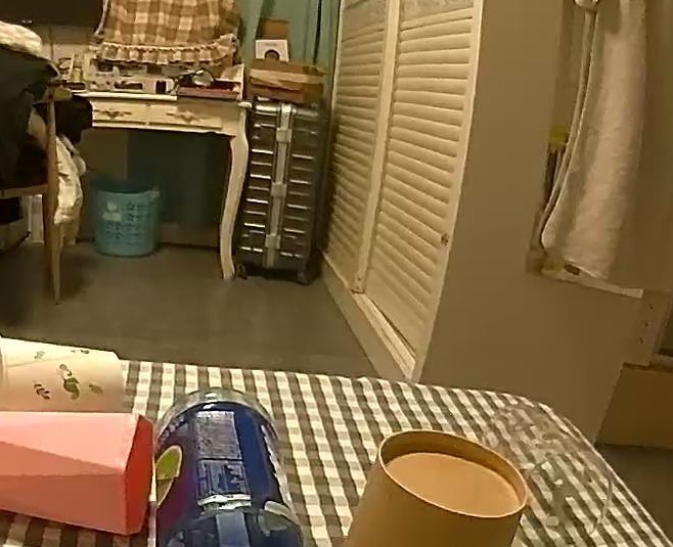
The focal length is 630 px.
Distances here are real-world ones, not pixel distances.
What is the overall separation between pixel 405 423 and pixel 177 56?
2298 mm

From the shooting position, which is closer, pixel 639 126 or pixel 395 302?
pixel 639 126

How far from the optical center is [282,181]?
2.44 m

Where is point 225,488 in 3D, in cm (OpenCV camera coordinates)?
(-4.7, 9.3, 25.9)

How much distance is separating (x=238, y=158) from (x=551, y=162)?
4.268 feet

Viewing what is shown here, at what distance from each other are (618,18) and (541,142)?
1.243 feet

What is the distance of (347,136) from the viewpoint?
2.54m

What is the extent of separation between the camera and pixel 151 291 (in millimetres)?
2229

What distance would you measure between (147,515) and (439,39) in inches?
64.87

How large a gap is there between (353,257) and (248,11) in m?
1.22

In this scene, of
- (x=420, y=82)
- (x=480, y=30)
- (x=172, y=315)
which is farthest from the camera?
(x=172, y=315)

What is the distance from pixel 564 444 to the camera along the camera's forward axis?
521 mm

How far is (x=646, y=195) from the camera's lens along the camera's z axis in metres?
1.44

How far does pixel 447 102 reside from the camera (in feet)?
5.25

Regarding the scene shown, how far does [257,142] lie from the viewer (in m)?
2.40

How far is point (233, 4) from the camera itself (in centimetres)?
257.9

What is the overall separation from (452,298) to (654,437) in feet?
2.97

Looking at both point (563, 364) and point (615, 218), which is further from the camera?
point (563, 364)

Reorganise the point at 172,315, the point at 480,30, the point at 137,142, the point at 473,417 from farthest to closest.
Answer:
the point at 137,142 > the point at 172,315 > the point at 480,30 > the point at 473,417

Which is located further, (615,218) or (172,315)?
(172,315)

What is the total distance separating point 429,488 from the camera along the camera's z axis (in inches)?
10.39

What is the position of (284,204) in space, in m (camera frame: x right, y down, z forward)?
(-0.195, -0.269, 2.476)

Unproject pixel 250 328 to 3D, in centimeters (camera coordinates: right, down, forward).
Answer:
(-28.4, 18.2, 205.2)
